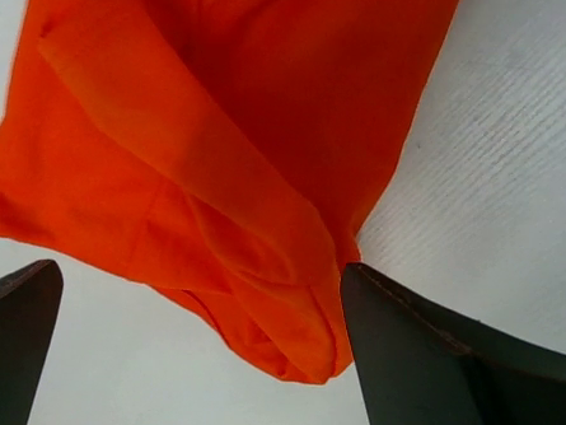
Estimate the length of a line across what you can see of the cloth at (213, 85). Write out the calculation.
Real size: about 19.8 cm
Edges: (23, 26), (400, 144)
Size in pixels = sqrt((400 - 23)^2 + (144 - 26)^2) = 395 px
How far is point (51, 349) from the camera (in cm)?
36.1
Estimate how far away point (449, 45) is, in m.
0.206
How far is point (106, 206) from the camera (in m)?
0.278
